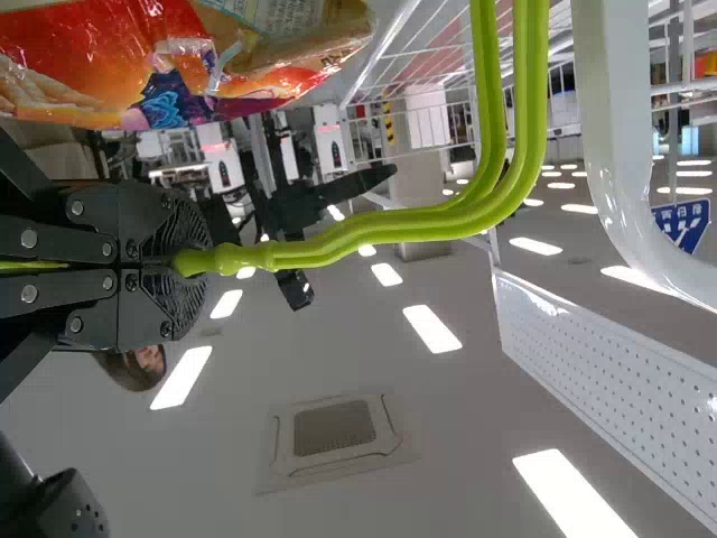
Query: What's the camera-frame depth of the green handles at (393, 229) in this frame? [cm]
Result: 16.3
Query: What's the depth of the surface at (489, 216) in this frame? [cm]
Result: 15.1
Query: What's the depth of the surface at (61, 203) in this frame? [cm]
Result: 13.5
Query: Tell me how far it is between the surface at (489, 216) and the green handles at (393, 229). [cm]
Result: 3.4
